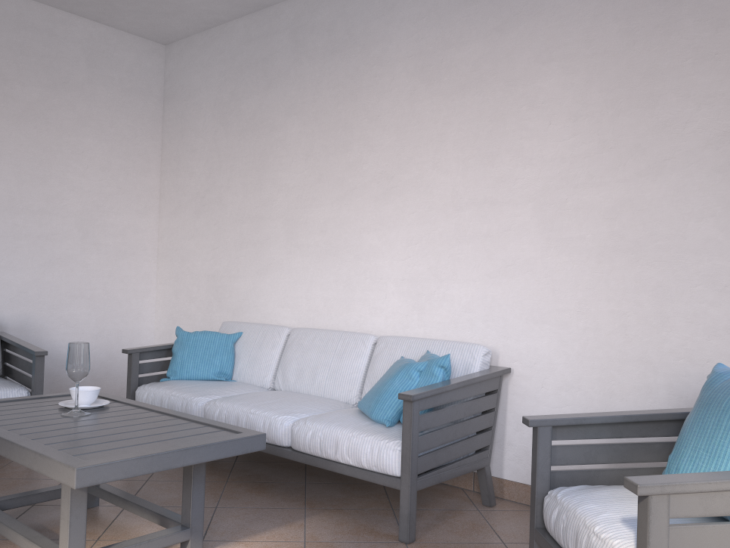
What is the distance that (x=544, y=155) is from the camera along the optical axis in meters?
3.22

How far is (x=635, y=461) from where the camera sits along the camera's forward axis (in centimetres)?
226

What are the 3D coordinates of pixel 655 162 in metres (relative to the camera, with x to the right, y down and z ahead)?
(1.24, -0.48, 2.89)

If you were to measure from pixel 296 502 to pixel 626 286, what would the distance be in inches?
70.3

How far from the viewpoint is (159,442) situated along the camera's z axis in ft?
7.32

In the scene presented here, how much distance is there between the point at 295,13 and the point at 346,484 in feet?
9.72

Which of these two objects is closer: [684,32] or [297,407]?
[684,32]

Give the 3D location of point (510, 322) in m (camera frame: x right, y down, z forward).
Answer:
(0.71, 0.24, 3.30)

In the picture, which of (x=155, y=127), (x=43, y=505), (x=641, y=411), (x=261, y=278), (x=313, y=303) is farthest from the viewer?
(x=155, y=127)

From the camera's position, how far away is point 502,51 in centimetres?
339

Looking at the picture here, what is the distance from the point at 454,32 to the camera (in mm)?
3579

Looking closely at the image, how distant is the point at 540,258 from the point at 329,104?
172cm

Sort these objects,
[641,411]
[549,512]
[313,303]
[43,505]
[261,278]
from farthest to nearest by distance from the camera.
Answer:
[261,278] → [313,303] → [43,505] → [641,411] → [549,512]

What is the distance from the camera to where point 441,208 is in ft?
11.8

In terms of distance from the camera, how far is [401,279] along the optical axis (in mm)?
3738

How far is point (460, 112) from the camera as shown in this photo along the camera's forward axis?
11.6ft

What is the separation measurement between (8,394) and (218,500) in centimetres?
144

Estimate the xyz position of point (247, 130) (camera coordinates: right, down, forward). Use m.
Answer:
(-0.82, -1.00, 4.65)

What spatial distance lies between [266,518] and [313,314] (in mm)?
1515

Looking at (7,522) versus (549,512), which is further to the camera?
(7,522)

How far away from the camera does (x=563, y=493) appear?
2083 mm

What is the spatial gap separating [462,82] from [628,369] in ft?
5.49

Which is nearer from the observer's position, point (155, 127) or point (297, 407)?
point (297, 407)
